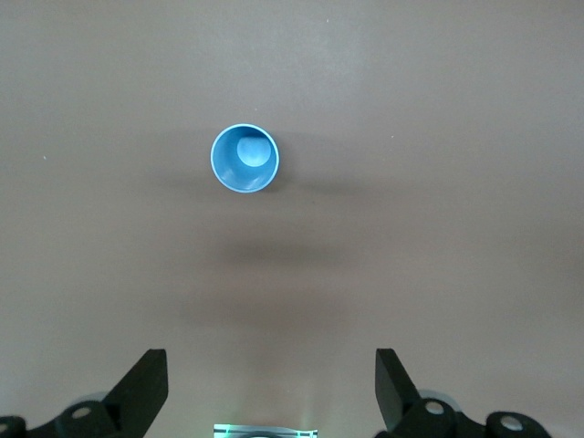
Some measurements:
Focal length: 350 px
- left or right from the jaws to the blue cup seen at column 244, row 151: left
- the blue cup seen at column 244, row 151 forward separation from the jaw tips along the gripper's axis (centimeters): 36.1
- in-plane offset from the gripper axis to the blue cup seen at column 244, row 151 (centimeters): left by 6.4; up by 13.5
